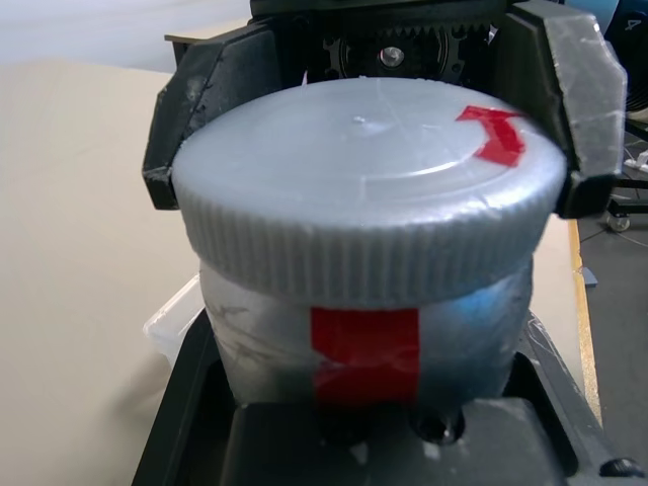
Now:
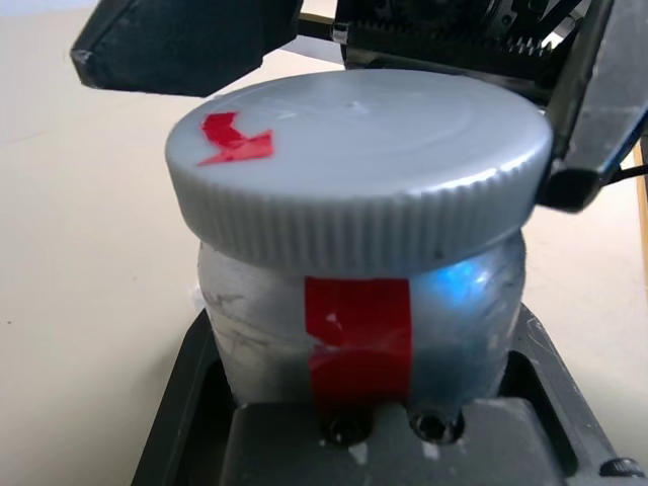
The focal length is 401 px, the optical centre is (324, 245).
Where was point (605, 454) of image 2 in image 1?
on the gripper
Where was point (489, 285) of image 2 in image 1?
moved
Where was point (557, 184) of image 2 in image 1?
on the gripper
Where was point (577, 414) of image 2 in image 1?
on the gripper
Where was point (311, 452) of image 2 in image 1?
on the gripper
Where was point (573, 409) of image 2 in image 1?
on the gripper
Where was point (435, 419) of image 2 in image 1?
on the gripper
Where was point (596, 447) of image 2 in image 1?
on the gripper
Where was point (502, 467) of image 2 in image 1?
on the gripper
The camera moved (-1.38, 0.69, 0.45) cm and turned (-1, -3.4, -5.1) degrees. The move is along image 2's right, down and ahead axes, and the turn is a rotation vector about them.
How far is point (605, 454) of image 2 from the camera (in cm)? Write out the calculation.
In image 1: it moves with the camera, so can't triangulate
Depth ≈ 6.4 cm
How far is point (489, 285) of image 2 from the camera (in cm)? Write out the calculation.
In image 1: it moved, so can't triangulate
Depth ≈ 6.4 cm
